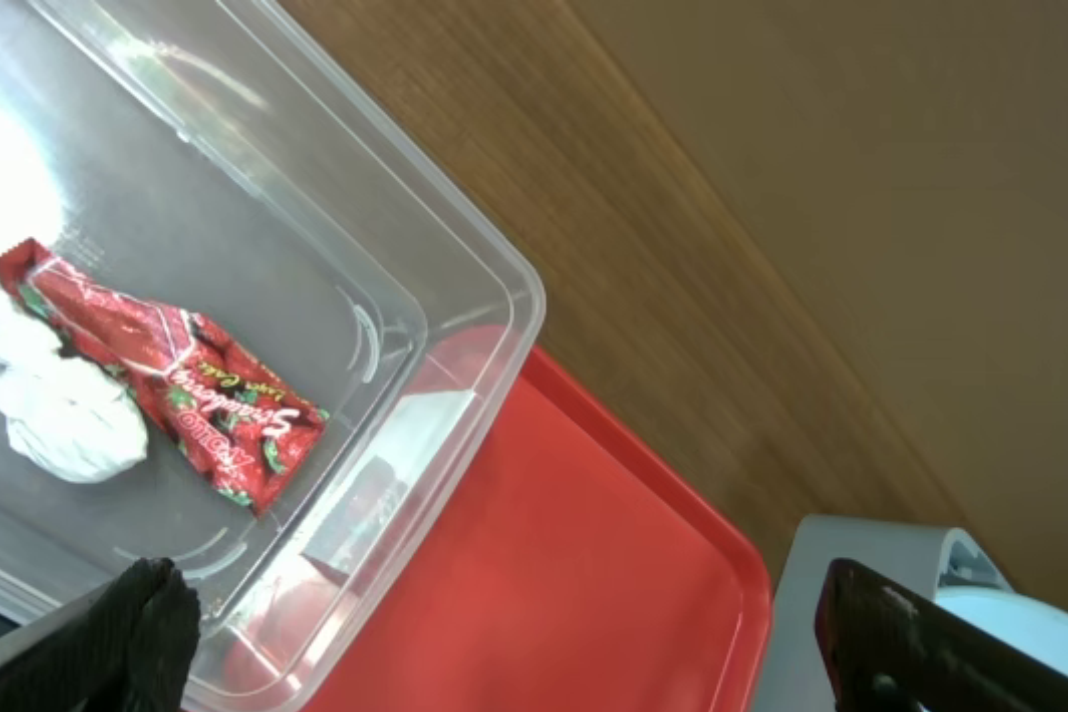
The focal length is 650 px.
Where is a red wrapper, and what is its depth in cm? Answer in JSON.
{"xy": [245, 428], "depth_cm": 27.4}
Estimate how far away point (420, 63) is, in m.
0.38
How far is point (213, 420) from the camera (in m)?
0.27
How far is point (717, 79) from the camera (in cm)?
44.5
